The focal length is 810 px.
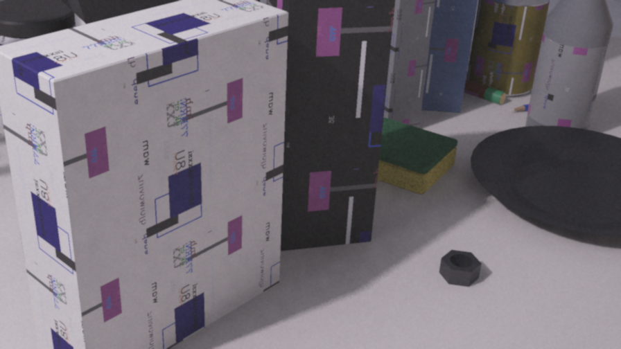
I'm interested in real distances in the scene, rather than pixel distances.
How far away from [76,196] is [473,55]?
58.6 cm

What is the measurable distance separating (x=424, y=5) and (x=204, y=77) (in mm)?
349

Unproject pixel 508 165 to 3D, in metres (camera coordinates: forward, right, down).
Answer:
(0.740, 0.181, -0.008)

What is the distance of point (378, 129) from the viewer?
0.586m

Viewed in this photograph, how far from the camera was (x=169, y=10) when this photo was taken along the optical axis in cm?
47.7

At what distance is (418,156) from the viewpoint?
0.708 meters

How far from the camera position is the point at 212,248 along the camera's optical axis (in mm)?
514

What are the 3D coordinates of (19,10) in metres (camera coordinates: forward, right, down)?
(0.730, -0.262, -0.148)

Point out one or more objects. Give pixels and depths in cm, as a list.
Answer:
- battery (484, 92): 87.8 cm
- nut (459, 268): 58.8 cm

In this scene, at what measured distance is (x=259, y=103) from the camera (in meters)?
0.496

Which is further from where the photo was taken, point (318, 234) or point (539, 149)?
point (539, 149)

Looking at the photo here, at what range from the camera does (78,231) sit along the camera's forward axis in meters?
0.426

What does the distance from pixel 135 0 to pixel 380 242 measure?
265 mm

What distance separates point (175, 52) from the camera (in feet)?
1.411

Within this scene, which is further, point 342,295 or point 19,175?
point 342,295

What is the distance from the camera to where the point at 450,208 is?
0.685 meters

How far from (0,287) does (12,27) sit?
25.1cm
